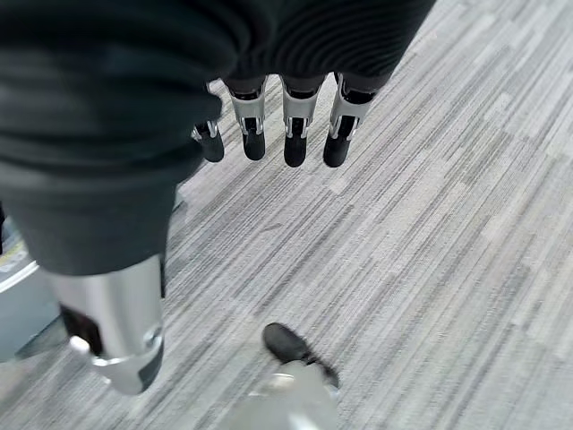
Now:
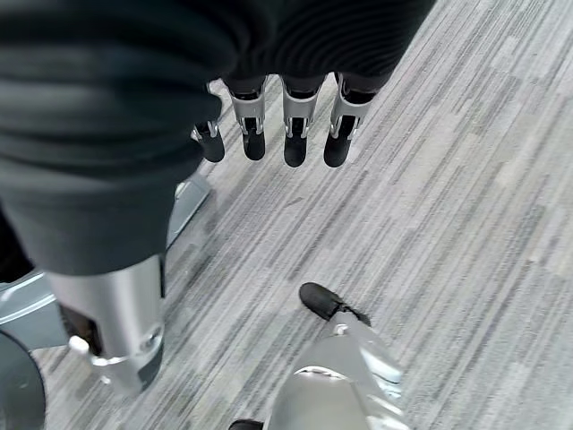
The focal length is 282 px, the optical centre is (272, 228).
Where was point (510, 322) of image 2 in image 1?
[489, 391]
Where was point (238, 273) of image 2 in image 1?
[197, 301]
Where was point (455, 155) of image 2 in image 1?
[443, 202]
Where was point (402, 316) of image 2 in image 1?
[374, 372]
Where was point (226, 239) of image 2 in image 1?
[189, 260]
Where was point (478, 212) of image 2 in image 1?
[462, 265]
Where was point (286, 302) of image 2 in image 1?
[247, 341]
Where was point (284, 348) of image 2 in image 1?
[237, 397]
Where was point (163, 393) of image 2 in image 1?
out of view
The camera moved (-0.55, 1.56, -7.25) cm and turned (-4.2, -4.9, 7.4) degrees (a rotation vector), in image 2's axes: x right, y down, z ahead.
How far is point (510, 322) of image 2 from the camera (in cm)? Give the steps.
Match in image 1: (489, 391)
Lens distortion: small
Without the rotation = (489, 391) rotated by (4.2, 4.9, -7.4) degrees = (540, 344)
Disparity in x = 540 − 510 = 30 px
Pixels from centre = 540 − 272 = 268 px
Depth = (focal length × move right − pixels from centre × move ahead) ÷ disparity = (282 × (-0.55) − 268 × (-7.25)) ÷ 30 = (-155.1 − (-1943)) ÷ 30 = 1787.9 ÷ 30 = 59.6 cm
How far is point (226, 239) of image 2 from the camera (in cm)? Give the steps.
Match in image 1: (189, 260)
Lens distortion: small
Without the rotation = (189, 260) rotated by (4.2, 4.9, -7.4) degrees = (218, 247)
Disparity in x = 218 − 226 = -8 px, too small to triangulate
Depth by eye ≈ 76.4 cm
